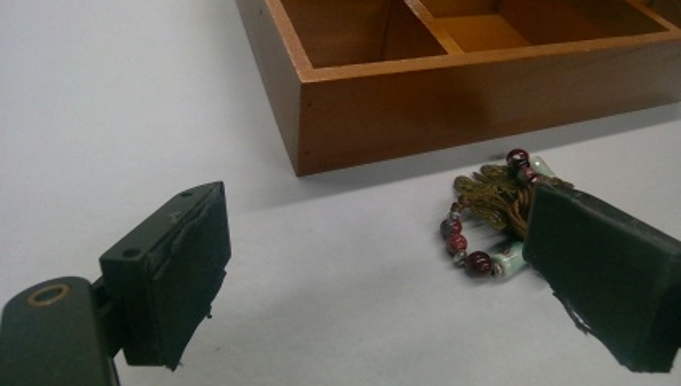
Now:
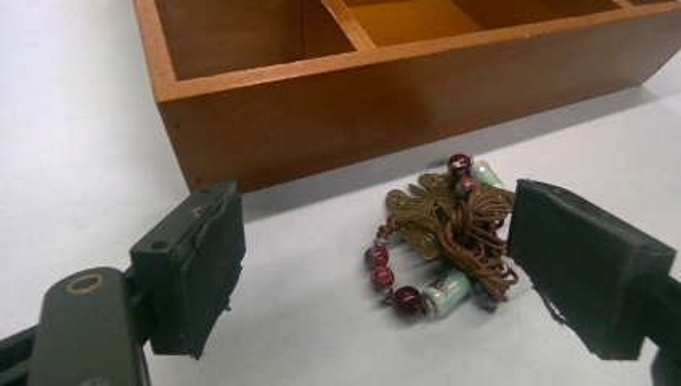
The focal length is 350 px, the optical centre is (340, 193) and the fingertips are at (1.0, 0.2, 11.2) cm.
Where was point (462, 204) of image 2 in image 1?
[528, 186]
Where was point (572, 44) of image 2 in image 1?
[624, 59]
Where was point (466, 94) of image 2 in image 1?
[527, 97]
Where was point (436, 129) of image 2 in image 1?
[495, 128]
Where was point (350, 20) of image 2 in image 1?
[439, 29]
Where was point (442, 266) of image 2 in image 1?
[508, 237]
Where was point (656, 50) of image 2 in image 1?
out of view
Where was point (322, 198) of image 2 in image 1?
[400, 178]
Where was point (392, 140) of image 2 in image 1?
[459, 134]
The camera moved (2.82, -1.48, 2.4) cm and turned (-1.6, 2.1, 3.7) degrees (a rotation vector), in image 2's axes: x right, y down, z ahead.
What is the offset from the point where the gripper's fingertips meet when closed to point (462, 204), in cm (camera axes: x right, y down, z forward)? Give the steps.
In image 1: (528, 186)
Lens distortion: small
With the camera's turn undone = (528, 186) rotated by (1.6, -2.1, -3.7) degrees = (511, 165)
Shift in x = 511 - 462 = 49 px
Pixels from centre = 511 - 340 = 171 px
Depth = (focal length × move right - pixels from centre × move ahead) / shift = (350 × 2.82 - 171 × 2.4) / 49 = (987 - 410.4) / 49 = 576.6 / 49 = 11.8 cm
Right of the camera = (x - centre x) × depth / focal length = (462 - 340) × 11.8 / 350 = 4.1 cm
Down from the camera = (y - centre y) × depth / focal length = (204 - 193) × 11.8 / 350 = 0.4 cm
Offset = (right, down, depth) - fingertips = (4.1, 0.4, 11.8) - (1.0, 0.2, 11.2) = (3.1, 0.2, 0.6) cm
Between the fingers? maybe
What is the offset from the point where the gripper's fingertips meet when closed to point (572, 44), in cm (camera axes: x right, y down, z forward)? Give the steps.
In image 1: (624, 59)
Lens distortion: small
With the camera's turn undone = (624, 59) rotated by (1.6, -2.1, -3.7) degrees = (597, 34)
Shift in x = 597 - 572 = 25 px
Pixels from centre = 597 - 340 = 257 px
Depth = (focal length × move right - pixels from centre × move ahead) / shift = (350 × 2.82 - 257 × 2.4) / 25 = (987 - 616.8) / 25 = 370.2 / 25 = 14.8 cm
Right of the camera = (x - centre x) × depth / focal length = (572 - 340) × 14.8 / 350 = 9.8 cm
Down from the camera = (y - centre y) × depth / focal length = (44 - 193) × 14.8 / 350 = -6.3 cm
Offset = (right, down, depth) - fingertips = (9.8, -6.3, 14.8) - (1.0, 0.2, 11.2) = (8.8, -6.5, 3.6) cm
Between the fingers? no
